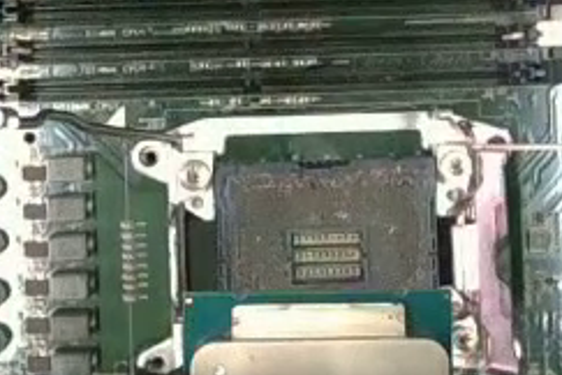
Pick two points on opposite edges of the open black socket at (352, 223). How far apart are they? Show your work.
Real size: about 5.7 cm
Edge pixels: (220, 226), (433, 222)
Size in the image = sqrt((433 - 220)^2 + (226 - 222)^2) = 213 px
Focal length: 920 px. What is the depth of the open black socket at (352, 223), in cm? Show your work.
Distance = focal length * real size / size in the image = 920 * 5.7 / 213 = 24.6 cm
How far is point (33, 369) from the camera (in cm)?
24.5
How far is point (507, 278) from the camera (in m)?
0.246
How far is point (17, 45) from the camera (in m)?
0.242
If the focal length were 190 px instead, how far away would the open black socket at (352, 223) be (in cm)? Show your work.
Distance = focal length * real size / size in the image = 190 * 5.7 / 213 = 5.1 cm
